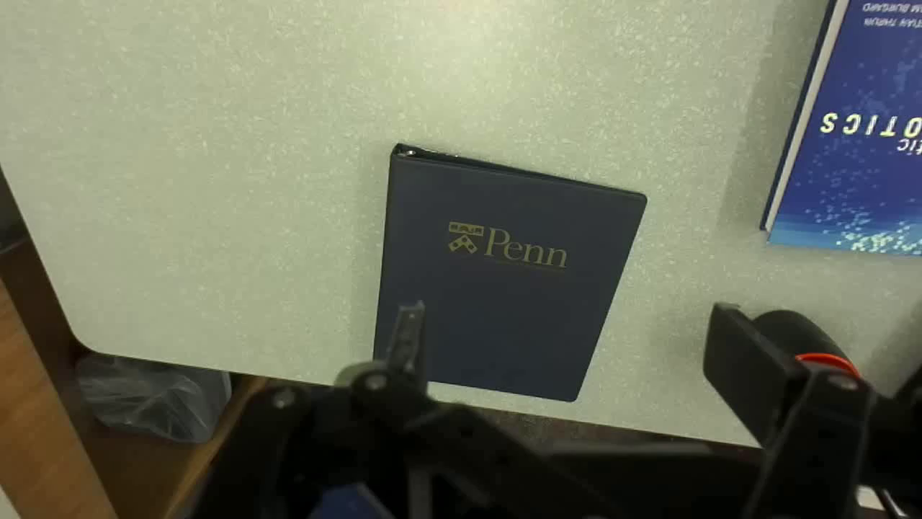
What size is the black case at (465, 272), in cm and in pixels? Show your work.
Real size: about 26.1 cm
Endpoints: (383, 255), (610, 302)
Size in the image = sqrt((610 - 383)^2 + (302 - 255)^2) = 232 px
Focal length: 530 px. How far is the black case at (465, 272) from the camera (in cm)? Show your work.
Depth = focal length * real size / size in the image = 530 * 26.1 / 232 = 59.6 cm
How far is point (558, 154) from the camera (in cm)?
52.5
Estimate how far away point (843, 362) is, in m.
0.49
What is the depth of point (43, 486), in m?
1.00
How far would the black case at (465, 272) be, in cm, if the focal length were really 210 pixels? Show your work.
Depth = focal length * real size / size in the image = 210 * 26.1 / 232 = 23.6 cm
